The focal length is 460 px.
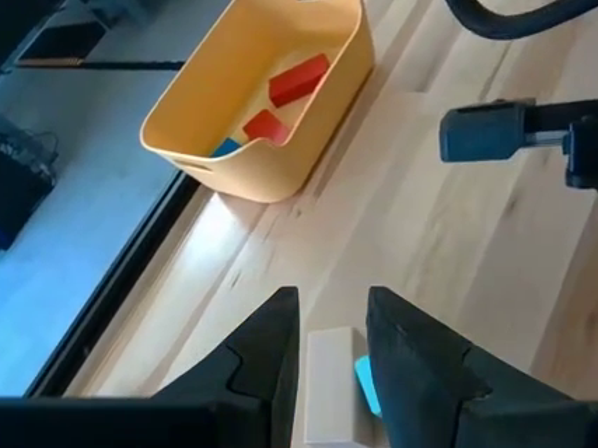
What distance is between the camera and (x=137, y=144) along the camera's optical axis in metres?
2.344

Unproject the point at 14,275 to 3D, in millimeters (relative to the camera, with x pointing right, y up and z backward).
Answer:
(-1439, -259, -2265)

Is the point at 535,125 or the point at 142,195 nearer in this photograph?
the point at 535,125

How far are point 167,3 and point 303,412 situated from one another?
138.07 inches

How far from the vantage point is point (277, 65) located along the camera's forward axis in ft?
1.535

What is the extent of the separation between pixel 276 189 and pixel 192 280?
0.348 ft

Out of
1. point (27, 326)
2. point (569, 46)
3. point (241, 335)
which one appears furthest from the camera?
point (27, 326)

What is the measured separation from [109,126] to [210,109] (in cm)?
246.2

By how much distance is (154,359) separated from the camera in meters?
0.353

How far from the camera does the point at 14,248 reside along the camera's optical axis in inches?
95.07

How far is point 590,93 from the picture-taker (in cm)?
29.1

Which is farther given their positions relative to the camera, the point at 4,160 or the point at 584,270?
the point at 4,160

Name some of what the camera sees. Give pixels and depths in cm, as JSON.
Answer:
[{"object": "pale block", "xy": [331, 408], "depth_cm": 23.4}]

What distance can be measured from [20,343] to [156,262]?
6.367 feet

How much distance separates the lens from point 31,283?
215.5cm

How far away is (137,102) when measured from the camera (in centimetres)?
260.1

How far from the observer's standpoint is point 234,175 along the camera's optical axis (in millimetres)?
336

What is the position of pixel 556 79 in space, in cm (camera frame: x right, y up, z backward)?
(17.5, 9.8, -30.9)
